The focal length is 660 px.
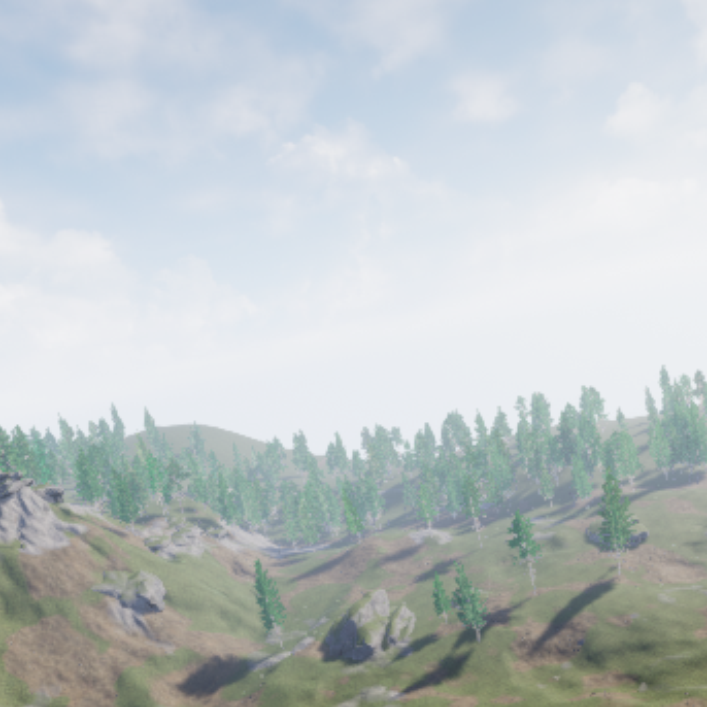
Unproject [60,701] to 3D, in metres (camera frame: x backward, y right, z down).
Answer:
(-75.09, -33.65, 41.07)

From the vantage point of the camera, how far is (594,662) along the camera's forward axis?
224 feet

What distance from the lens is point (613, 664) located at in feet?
219

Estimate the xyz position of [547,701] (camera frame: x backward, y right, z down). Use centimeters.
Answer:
(-6060, 1993, 3592)

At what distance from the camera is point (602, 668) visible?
66.7 m

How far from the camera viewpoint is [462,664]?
72.3 meters

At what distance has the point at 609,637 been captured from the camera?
2777 inches

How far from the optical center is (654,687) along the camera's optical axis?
2339 inches

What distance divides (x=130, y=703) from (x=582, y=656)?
177ft

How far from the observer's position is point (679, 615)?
70.3 m

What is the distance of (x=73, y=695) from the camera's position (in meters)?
76.3

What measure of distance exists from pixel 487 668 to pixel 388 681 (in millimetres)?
11728

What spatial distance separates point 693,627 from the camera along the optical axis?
6711 cm

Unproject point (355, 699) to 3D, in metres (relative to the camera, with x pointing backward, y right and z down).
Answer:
(-69.82, 0.33, 39.79)
